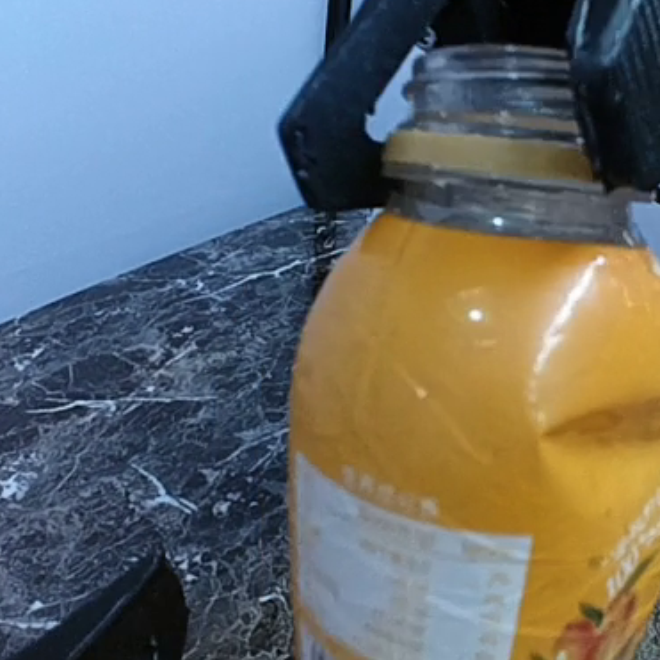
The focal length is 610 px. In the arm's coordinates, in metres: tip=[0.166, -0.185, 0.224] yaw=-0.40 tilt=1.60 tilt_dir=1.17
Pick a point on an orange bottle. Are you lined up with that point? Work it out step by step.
Orange bottle: at (497, 411)
Where the gripper would land if lowered straight down: (435, 591)
Gap right in the picture ≈ 0.002 m
Gap up in the picture ≈ -0.011 m (measured parallel to the ground, though from here the point appears above the landing spot)
Picture right, in the arm's axes = (cos(yaw), sin(yaw)) = (cos(-0.40), sin(-0.40)) = (0.921, -0.389)
Picture up, in the arm's axes = (-sin(yaw), cos(yaw)) = (0.389, 0.921)
Move = gap right · picture right + gap up · picture up = 0.002 · (0.921, -0.389) + (-0.011) · (0.389, 0.921) = (-0.002, -0.011) m
New position = tip + move = (0.166, -0.185) + (-0.002, -0.011) = (0.164, -0.196) m
Distance to move = √((-0.002)² + (-0.011)²) = 0.011 m
Lined up (within 0.02 m)? 0.011 < 0.02, so yes
